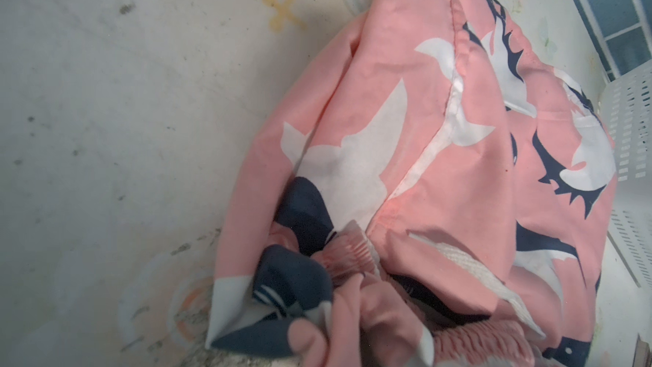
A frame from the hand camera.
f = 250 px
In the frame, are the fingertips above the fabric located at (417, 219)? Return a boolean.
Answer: False
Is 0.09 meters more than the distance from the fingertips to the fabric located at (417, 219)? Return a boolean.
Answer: True
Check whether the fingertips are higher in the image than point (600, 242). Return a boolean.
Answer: False
